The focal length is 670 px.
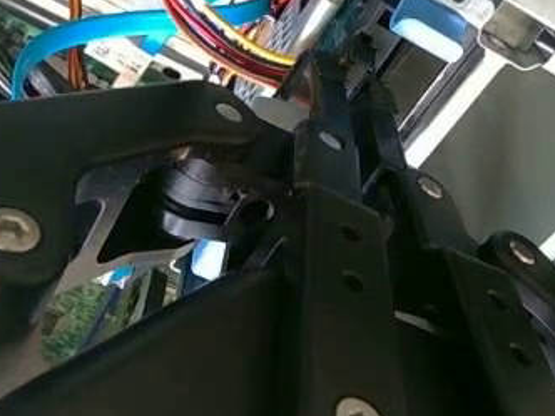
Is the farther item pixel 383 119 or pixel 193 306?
pixel 383 119

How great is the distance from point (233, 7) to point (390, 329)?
153 mm

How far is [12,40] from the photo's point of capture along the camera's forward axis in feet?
0.806

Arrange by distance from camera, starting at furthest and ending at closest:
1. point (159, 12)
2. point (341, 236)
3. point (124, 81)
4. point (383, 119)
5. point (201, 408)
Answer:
point (124, 81), point (159, 12), point (383, 119), point (341, 236), point (201, 408)

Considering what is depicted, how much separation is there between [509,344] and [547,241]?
90 millimetres

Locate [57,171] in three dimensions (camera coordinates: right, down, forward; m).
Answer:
(-0.027, -0.005, 0.082)

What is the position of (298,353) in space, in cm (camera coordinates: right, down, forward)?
(0.2, 1.5, 7.1)

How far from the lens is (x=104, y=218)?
9.7 cm

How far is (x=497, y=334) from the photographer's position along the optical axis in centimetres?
8.7

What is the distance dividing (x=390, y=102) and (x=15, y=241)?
0.100 metres

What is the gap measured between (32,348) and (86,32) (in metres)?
0.138

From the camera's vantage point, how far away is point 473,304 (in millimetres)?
91

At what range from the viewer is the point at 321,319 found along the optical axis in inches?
2.94

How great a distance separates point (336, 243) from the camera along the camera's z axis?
8.9 centimetres

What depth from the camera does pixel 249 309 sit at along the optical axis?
0.081m

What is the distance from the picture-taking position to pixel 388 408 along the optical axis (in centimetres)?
6.8

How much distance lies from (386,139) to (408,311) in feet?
0.139

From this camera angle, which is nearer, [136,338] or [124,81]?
[136,338]

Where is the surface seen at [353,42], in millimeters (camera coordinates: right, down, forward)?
(18, -39, 154)

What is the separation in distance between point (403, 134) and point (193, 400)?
4.45 inches

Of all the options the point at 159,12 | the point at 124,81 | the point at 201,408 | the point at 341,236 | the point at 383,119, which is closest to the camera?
the point at 201,408

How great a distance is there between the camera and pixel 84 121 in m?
0.092

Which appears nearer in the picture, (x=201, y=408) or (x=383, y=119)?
(x=201, y=408)
